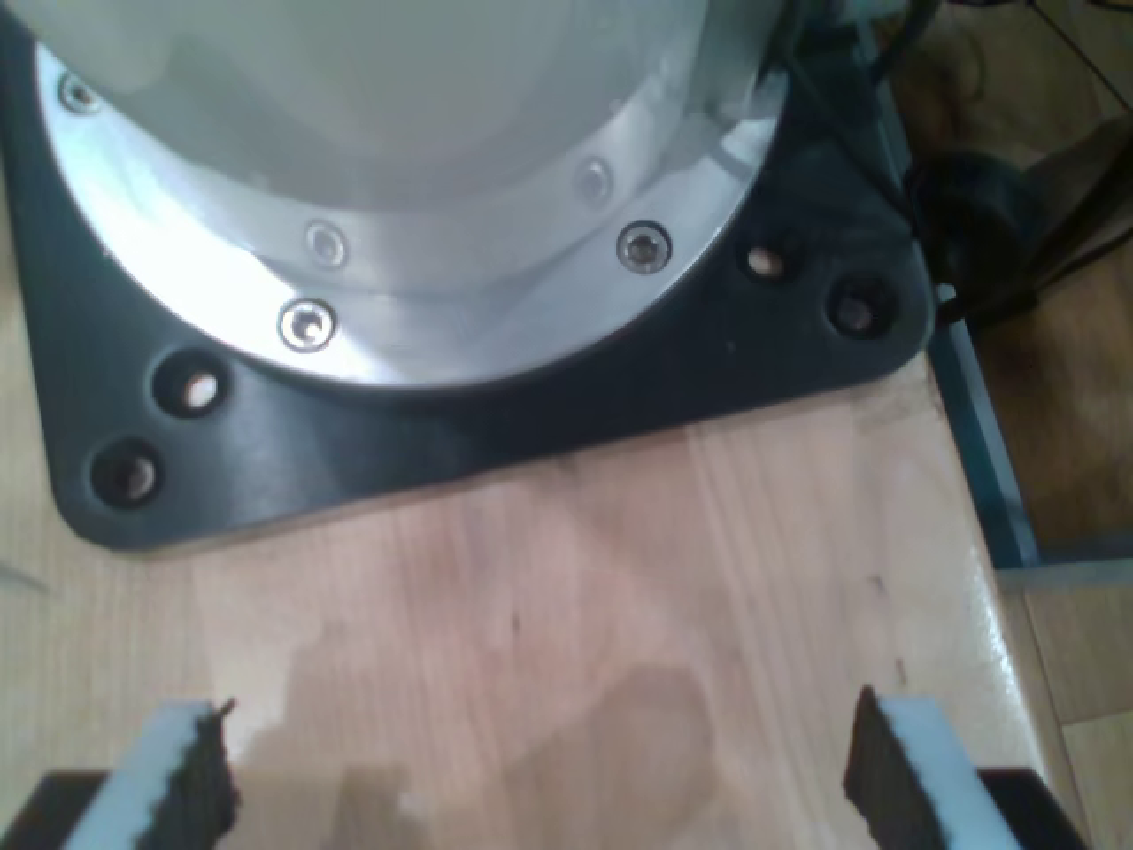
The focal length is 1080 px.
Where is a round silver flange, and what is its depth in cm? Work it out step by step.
Pixel: (517, 314)
Opposite edges: (81, 213), (717, 236)
Apparent size = √((717 - 81)² + (236 - 213)²) = 636 px
Actual size ≈ 9.9 cm
Depth = focal length · actual size / apparent size = 1080 · 9.9 / 636 = 16.8 cm
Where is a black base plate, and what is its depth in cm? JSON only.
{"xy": [289, 447], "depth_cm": 17.7}
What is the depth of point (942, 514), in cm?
18.2
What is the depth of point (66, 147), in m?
0.17
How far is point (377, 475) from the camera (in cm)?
17.7
